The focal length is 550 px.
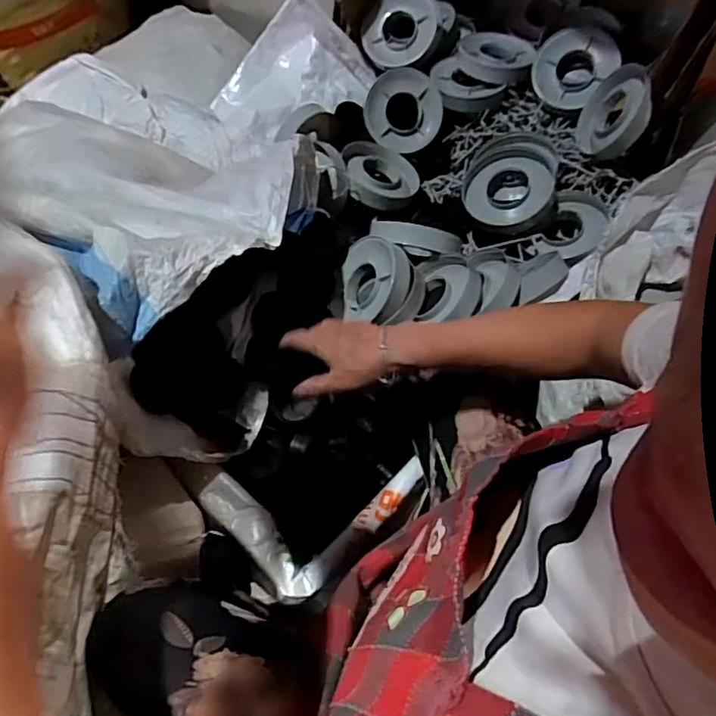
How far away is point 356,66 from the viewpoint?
1.27 meters

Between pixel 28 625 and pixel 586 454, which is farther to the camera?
pixel 28 625

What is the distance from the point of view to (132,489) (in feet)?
2.18

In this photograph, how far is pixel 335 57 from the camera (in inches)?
48.85

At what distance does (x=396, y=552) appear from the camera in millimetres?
546

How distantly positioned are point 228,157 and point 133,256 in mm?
658

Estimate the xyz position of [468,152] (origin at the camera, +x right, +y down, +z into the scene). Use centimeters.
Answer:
(23.0, -42.6, 114.8)

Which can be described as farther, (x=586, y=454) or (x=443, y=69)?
(x=443, y=69)

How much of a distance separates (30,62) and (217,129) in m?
1.01

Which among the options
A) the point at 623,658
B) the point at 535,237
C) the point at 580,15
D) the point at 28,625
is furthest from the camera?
the point at 580,15

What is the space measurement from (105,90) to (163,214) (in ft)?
2.38

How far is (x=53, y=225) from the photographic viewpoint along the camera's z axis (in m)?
0.66

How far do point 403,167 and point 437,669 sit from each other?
3.374ft

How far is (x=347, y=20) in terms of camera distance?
3.837 ft

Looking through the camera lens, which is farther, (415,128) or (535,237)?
(415,128)

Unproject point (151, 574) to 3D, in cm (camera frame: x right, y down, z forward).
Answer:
(-22.3, 23.4, 59.9)

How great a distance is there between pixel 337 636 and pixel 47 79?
143.1 centimetres

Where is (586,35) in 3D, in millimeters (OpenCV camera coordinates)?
(444, -628, 1077)

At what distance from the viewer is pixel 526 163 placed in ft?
3.38

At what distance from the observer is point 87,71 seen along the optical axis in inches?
50.86

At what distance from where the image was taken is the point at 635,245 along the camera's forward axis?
81.4cm

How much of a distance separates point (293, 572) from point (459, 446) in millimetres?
254

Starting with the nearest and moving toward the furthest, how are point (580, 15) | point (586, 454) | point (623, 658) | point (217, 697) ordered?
point (623, 658) < point (586, 454) < point (217, 697) < point (580, 15)
